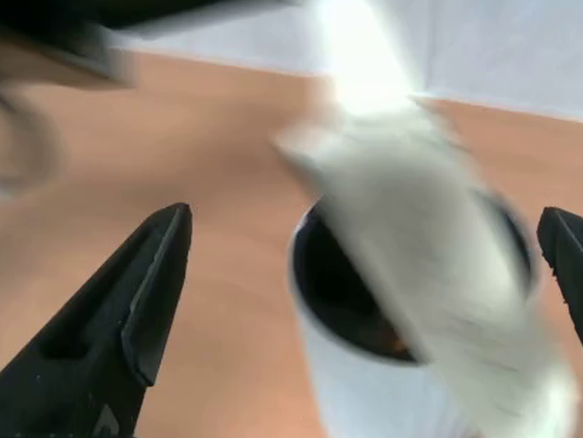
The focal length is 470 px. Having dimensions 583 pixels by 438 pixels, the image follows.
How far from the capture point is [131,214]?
2.035 feet

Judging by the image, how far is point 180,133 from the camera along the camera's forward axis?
73.5cm

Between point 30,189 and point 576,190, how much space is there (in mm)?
724

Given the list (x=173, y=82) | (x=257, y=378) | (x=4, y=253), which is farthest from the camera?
(x=173, y=82)

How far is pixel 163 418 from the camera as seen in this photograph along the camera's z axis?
0.41 m

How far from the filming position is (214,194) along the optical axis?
61.7 cm

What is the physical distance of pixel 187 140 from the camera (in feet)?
2.36

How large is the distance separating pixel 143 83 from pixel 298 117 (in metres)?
0.34

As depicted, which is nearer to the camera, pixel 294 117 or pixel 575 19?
pixel 575 19

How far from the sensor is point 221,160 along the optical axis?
66.5cm

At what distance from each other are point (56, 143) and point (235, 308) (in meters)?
0.49

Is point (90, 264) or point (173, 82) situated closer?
point (90, 264)

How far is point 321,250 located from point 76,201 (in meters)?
0.50

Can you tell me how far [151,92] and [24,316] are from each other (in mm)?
454

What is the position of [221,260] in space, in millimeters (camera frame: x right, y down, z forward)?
(-77, 46, 533)

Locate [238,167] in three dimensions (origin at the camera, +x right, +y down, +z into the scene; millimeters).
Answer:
(-70, -70, 647)

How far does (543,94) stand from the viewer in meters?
0.57

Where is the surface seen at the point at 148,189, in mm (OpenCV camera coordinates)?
(-191, -40, 650)

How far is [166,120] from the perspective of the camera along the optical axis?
2.527 ft

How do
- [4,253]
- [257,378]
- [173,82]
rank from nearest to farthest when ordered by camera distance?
[257,378] → [4,253] → [173,82]

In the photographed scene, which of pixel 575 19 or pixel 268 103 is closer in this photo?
pixel 575 19

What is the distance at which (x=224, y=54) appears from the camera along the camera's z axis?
781 millimetres

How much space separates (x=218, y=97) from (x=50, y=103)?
32.7 centimetres
